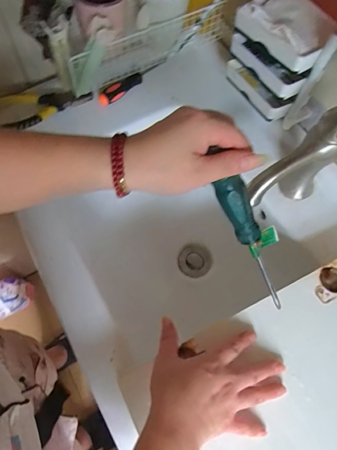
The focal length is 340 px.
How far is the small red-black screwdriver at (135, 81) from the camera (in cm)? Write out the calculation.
Edge pixels: (99, 102), (163, 60)
Real size across the view ≈ 13.9 cm
Size in the image = √((163 - 99)² + (102 - 60)²) = 77 px
Depth = focal length × real size / size in the image = 340 × 13.9 / 77 = 61.4 cm
